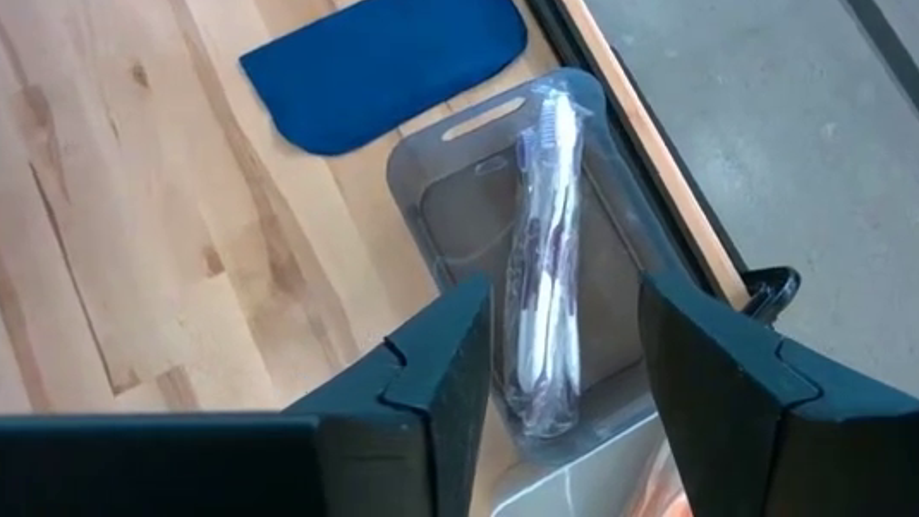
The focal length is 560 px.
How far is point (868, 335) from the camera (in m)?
1.255
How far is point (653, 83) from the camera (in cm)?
133.5
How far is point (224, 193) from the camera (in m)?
0.378
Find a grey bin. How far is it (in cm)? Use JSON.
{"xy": [450, 208], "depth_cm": 38.7}
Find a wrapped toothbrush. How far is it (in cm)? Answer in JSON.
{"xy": [545, 244], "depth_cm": 33.9}
